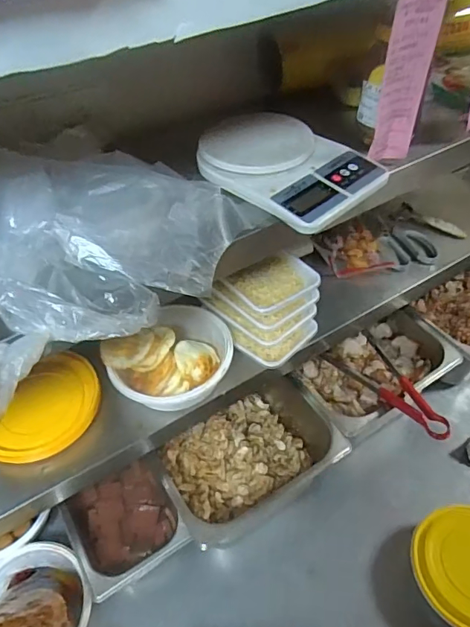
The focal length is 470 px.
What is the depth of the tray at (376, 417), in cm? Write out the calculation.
Edges: (339, 430), (444, 334)
Actual span ≈ 25.2 cm
Apparent span = √((444 - 339)² + (430 - 334)²) = 142 px
Depth = focal length · actual span / apparent span = 470 · 25.2 / 142 = 83.4 cm
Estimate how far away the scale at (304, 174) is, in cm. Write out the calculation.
Edges: (213, 127), (355, 207)
Actual span ≈ 19.2 cm
Apparent span = √((355 - 213)² + (207 - 127)²) = 163 px
Depth = focal length · actual span / apparent span = 470 · 19.2 / 163 = 55.4 cm
